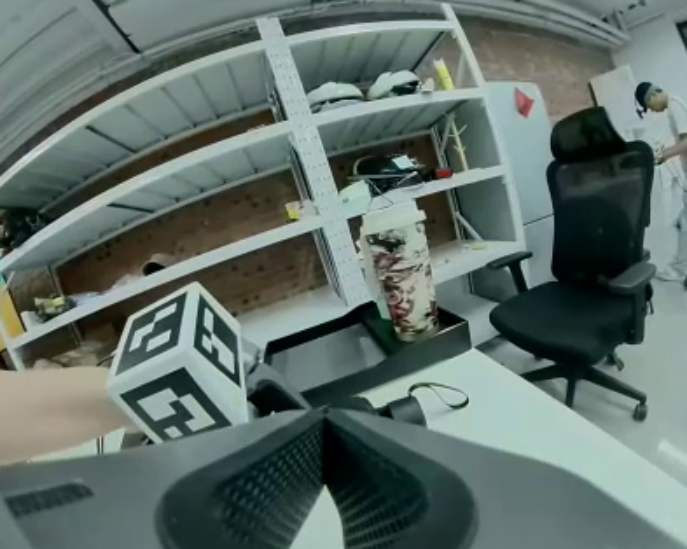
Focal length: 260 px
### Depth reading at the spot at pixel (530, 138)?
4.2 feet.

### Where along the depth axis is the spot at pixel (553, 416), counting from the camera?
0.6 feet.

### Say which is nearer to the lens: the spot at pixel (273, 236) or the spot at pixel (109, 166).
The spot at pixel (273, 236).

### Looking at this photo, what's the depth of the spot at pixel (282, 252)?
5.5 feet.

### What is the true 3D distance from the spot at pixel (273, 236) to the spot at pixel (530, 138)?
5.1 feet.

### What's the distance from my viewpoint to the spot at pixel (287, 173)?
5.3 feet.

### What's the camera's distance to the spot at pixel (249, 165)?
4.4 feet.

